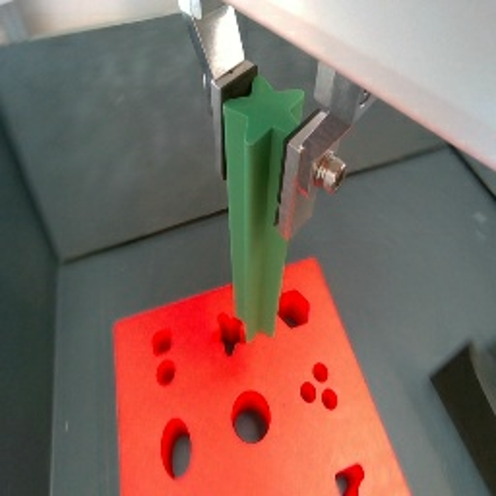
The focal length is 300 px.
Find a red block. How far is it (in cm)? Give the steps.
Location: (186, 367)
Opposite edges: (116, 387), (360, 377)
Apparent size = √((360 - 116)² + (387 - 377)²) = 244 px
Actual size ≈ 23.3 cm
Distance = focal length · actual size / apparent size = 300 · 23.3 / 244 = 28.6 cm
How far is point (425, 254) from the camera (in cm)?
41.8
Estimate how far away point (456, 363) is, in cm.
30.1
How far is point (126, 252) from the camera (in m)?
0.417
